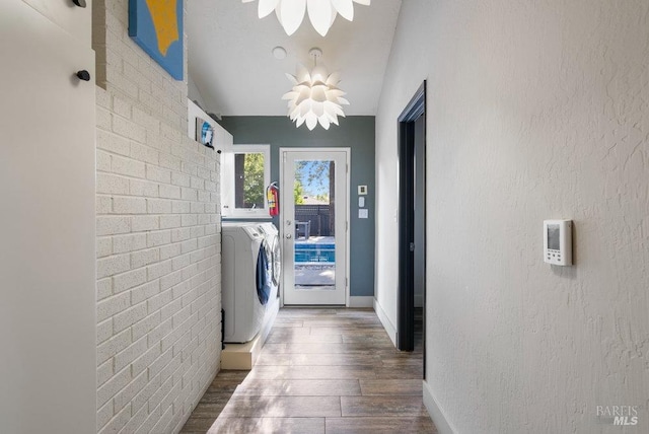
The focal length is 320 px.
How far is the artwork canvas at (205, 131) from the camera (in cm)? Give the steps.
Edge pixels: (196, 117), (214, 148)
True size ≈ 29.0 cm
Size in pixels = √((214 - 196)² + (148 - 117)²) = 36 px
Distance = focal length · true size / size in pixels = 320 · 29.0 / 36 = 257.8 cm
